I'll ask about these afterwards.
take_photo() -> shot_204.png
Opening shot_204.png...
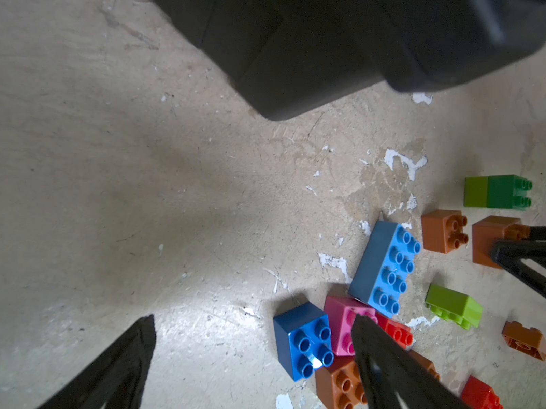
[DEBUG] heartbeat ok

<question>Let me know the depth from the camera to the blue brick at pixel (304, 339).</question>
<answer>14.3 centimeters</answer>
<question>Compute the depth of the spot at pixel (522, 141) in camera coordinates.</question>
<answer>34.4 centimeters</answer>
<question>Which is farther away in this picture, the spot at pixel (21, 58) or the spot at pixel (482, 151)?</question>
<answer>the spot at pixel (482, 151)</answer>
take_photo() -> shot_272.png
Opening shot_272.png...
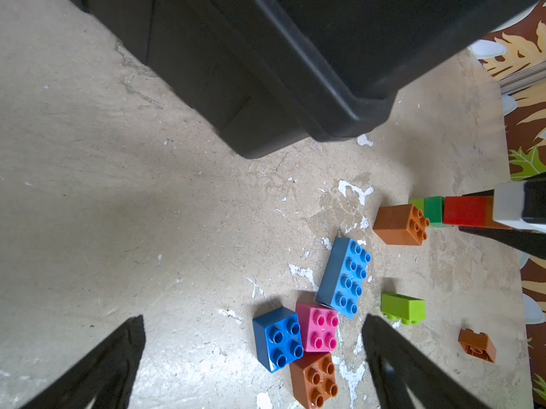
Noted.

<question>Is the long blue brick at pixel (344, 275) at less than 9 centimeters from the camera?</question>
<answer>no</answer>
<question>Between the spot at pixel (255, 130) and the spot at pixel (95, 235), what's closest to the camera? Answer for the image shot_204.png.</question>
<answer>the spot at pixel (95, 235)</answer>
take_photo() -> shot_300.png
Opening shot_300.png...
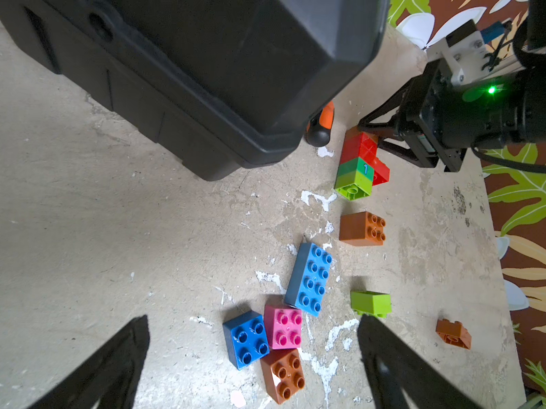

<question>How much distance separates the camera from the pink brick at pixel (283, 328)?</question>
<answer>21.6 centimeters</answer>
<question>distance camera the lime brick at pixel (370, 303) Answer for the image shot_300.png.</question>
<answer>27.2 centimeters</answer>
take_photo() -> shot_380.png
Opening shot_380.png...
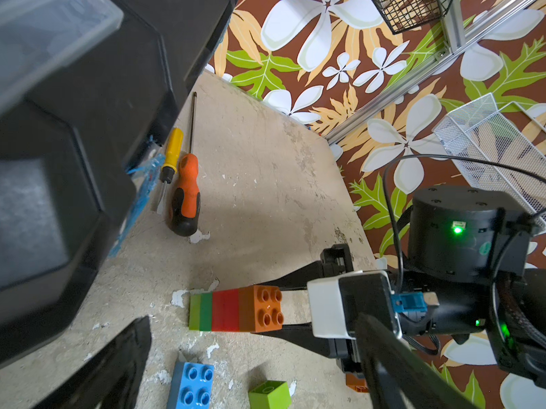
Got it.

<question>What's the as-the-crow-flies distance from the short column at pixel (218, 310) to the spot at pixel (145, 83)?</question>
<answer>17.9 centimeters</answer>
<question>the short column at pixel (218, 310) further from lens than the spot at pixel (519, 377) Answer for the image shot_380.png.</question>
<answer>no</answer>
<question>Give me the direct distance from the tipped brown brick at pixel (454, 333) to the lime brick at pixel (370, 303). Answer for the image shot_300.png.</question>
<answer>19.7 centimeters</answer>
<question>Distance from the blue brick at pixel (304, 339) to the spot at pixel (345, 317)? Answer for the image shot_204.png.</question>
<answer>3.8 centimeters</answer>
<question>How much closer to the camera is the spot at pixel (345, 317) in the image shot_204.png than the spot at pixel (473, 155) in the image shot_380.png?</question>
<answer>36.1 centimeters</answer>
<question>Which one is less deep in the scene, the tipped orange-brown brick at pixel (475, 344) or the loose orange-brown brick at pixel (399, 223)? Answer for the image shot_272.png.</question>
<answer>the loose orange-brown brick</answer>
